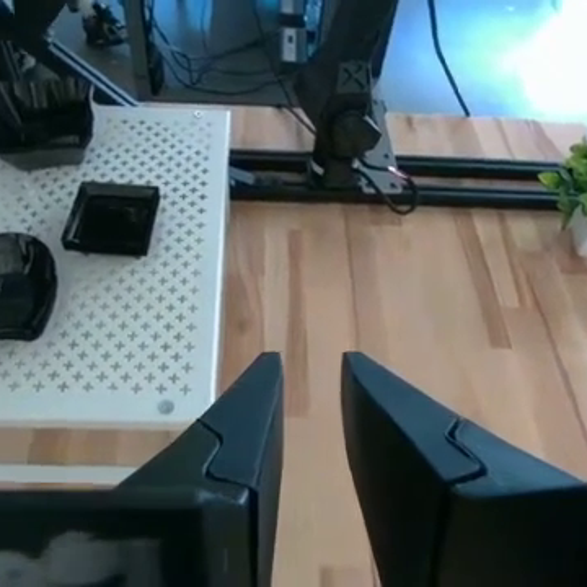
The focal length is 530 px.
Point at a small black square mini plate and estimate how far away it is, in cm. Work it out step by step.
Position in the image: (110, 220)
Edges: (69, 215), (153, 222)
Span in pixels = √((153 - 69)² + (222 - 215)²) = 84 px
Actual span ≈ 6.5 cm
Depth = focal length · actual span / span in pixels = 530 · 6.5 / 84 = 41.0 cm
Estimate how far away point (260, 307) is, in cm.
57.7
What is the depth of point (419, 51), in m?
2.47
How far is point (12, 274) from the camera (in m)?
0.36
